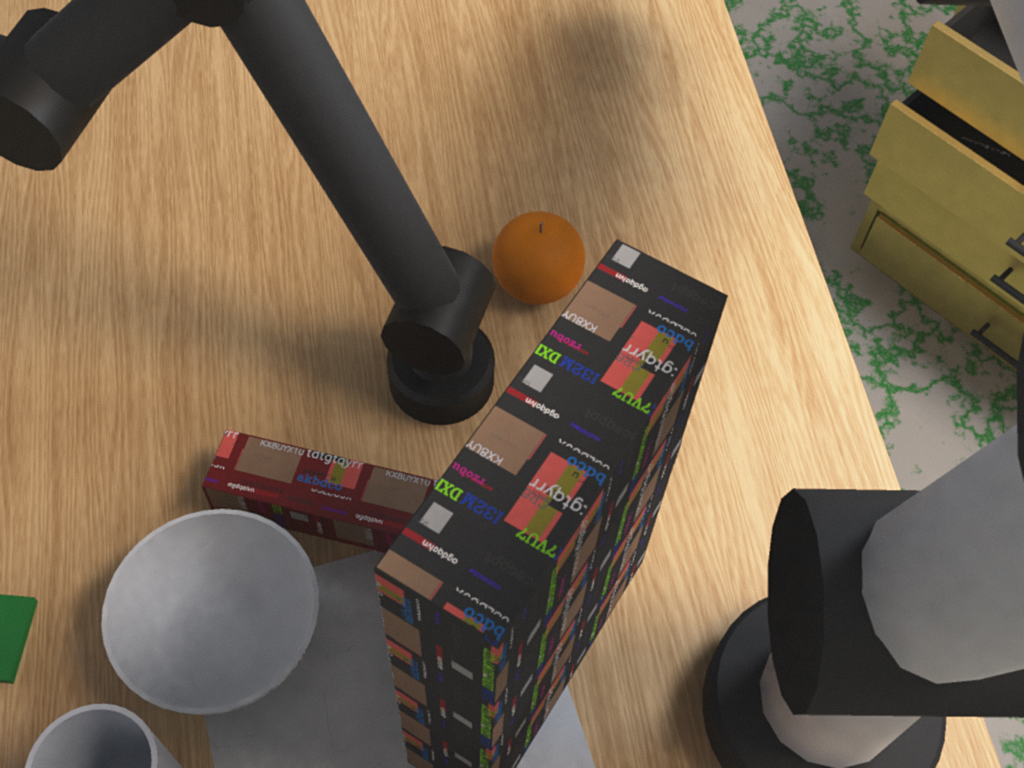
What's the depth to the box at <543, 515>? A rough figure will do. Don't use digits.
forty-nine centimetres
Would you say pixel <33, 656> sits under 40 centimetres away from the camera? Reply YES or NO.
NO
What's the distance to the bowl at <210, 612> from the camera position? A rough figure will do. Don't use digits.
seventy-eight centimetres
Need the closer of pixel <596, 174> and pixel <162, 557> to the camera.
pixel <162, 557>
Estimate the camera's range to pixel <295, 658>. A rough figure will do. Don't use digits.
seventy-three centimetres
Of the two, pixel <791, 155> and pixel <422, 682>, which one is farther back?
pixel <791, 155>
